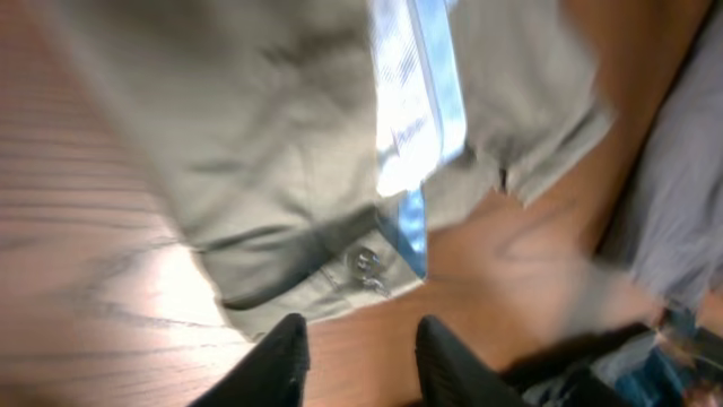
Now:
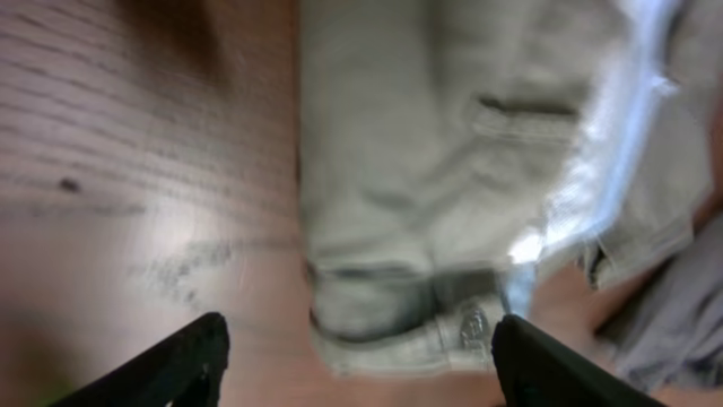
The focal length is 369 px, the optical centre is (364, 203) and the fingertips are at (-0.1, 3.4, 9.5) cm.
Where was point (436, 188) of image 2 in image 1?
[258, 143]
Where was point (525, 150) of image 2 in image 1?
[329, 87]
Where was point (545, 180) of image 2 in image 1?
[360, 108]
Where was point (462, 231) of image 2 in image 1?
[306, 177]
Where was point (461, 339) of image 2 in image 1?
[357, 281]
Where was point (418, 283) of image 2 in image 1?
[296, 236]
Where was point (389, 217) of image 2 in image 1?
[224, 181]
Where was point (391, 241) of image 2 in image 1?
[240, 206]
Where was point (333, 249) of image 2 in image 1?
[197, 225]
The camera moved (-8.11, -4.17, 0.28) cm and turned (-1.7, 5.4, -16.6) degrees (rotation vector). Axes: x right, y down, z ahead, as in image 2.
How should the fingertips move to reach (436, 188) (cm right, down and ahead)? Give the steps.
Same point in image 1: (258, 143)
Lens distortion: small
Without the rotation = (258, 143) rotated by (1.7, -5.4, 16.6) degrees = (243, 96)
Disparity in x = 243 - 436 = -193 px
Pixels from centre = 243 - 364 = -121 px
Depth = (focal length * move right - pixels from centre * move ahead) / disparity = (369 * (-8.11) - (-121) * 0.28) / (-193) = (-2992.59 - (-33.88)) / (-193) = -2958.71 / (-193) = 15.3 cm
Right of the camera = (x - centre x) * depth / focal length = (436 - 364) * 15.3 / 369 = 3.0 cm
Down from the camera = (y - centre y) * depth / focal length = (188 - 203) * 15.3 / 369 = -0.6 cm
From the fingertips = (right, down, depth) - fingertips = (3.0, -0.6, 15.3) - (-0.1, 3.4, 9.5) = (3.1, -4.0, 5.8) cm
Would closing now pinch that exact spot? no
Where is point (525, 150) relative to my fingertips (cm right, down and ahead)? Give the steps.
Same point in image 1: (329, 87)
Lens distortion: small
Without the rotation = (329, 87) rotated by (1.7, -5.4, 16.6) degrees = (331, 64)
Disparity in x = 331 - 525 = -194 px
Pixels from centre = 331 - 364 = -33 px
Depth = (focal length * move right - pixels from centre * move ahead) / disparity = (369 * (-8.11) - (-33) * 0.28) / (-194) = (-2992.59 - (-9.24)) / (-194) = -2983.35 / (-194) = 15.4 cm
Right of the camera = (x - centre x) * depth / focal length = (525 - 364) * 15.4 / 369 = 6.7 cm
Down from the camera = (y - centre y) * depth / focal length = (150 - 203) * 15.4 / 369 = -2.2 cm
From the fingertips = (right, down, depth) - fingertips = (6.7, -2.2, 15.4) - (-0.1, 3.4, 9.5) = (6.8, -5.6, 5.9) cm
Would closing now pinch that exact spot? no
